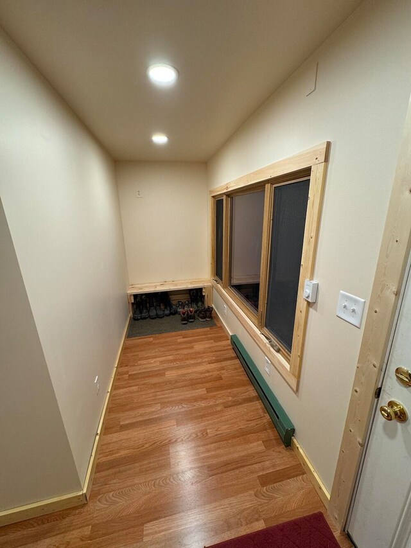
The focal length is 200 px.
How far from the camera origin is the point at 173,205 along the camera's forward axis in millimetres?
3393

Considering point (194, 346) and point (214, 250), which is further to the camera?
point (214, 250)

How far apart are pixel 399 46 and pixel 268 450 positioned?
2.18 m

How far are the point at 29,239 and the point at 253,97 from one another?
1.65 metres

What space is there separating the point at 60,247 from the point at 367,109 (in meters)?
1.60

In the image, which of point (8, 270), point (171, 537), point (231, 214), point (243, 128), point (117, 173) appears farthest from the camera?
point (117, 173)

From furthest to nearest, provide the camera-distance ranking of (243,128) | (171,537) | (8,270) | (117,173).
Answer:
(117,173) > (243,128) > (171,537) > (8,270)

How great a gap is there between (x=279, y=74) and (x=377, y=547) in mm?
2416

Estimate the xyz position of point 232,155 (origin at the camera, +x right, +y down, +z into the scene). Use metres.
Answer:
(0.29, -1.26, 2.15)

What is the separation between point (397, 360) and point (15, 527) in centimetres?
208

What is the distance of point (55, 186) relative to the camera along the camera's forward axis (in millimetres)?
1172

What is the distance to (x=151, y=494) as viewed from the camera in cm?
123

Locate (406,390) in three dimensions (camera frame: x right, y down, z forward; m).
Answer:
(0.73, 0.43, 0.73)

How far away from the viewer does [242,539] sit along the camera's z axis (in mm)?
1043

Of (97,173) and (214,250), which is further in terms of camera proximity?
(214,250)

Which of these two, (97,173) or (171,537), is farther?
(97,173)

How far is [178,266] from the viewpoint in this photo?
3682 millimetres

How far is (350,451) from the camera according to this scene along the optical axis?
959mm

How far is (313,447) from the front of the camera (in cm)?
125

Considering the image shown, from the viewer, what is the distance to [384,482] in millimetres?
834

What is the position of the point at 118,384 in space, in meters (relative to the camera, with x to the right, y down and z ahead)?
(-0.89, 1.13, 2.05)

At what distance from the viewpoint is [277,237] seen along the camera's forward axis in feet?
5.25

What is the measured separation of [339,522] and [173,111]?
2.81m
